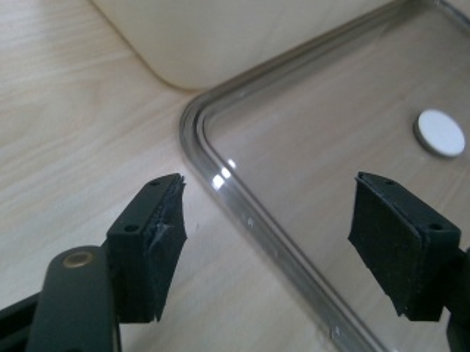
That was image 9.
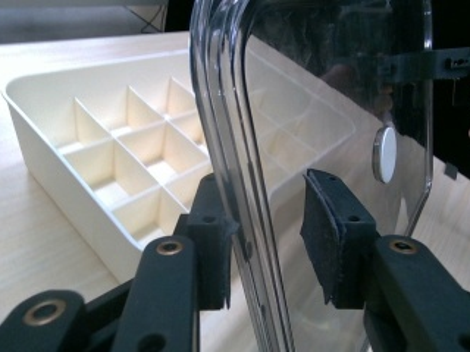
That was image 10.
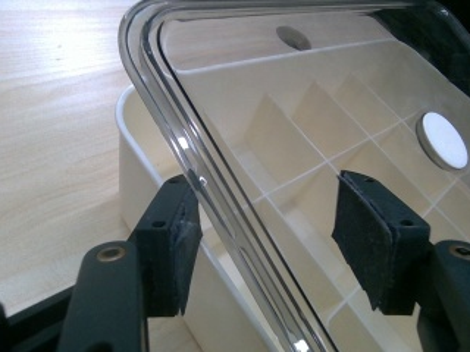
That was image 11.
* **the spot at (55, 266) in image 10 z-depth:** 23.0 centimetres.
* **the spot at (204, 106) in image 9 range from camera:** 17.8 centimetres.
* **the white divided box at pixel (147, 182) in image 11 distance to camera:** 11.2 centimetres.
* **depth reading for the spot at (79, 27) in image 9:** 18.1 centimetres.
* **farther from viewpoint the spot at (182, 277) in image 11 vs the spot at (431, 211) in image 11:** The spot at (431, 211) in image 11.
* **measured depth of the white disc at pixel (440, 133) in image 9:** 20.9 centimetres.
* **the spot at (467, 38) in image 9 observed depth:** 29.0 centimetres.
